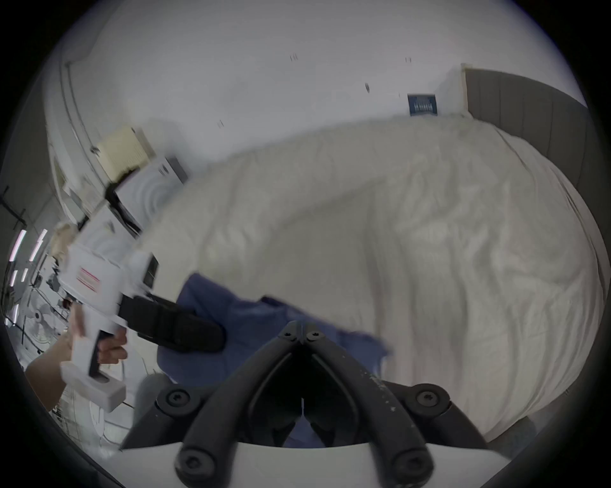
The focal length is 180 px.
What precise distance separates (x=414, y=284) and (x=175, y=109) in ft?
5.640

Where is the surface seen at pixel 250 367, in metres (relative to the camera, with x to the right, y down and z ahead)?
(-0.022, 0.049, 0.060)

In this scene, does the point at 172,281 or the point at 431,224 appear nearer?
the point at 431,224

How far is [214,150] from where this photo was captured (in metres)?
1.156

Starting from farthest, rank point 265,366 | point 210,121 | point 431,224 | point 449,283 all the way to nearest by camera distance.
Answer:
point 210,121
point 431,224
point 449,283
point 265,366

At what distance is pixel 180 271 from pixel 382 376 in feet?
1.479

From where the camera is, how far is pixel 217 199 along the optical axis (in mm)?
574

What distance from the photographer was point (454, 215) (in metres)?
0.222

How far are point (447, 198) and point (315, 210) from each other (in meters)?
0.250

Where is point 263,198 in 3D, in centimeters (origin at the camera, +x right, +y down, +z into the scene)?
(-10.7, -11.8, 44.3)

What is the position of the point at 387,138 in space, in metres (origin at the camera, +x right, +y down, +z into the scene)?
(0.267, -0.345, 0.485)

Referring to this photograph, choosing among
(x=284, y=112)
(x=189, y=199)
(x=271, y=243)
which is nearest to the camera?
(x=271, y=243)

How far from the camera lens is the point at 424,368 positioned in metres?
0.130

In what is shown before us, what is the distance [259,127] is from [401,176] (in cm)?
103.2

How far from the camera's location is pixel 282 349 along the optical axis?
0.075 meters

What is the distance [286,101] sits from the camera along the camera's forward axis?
2.745 ft

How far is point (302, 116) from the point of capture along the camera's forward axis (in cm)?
89.6

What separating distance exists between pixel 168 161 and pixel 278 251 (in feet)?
5.730

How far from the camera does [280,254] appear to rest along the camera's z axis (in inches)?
11.83

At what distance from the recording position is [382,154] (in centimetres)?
41.4

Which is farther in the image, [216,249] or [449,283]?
[216,249]

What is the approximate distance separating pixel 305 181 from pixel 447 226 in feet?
1.084

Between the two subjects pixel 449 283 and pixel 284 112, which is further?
pixel 284 112
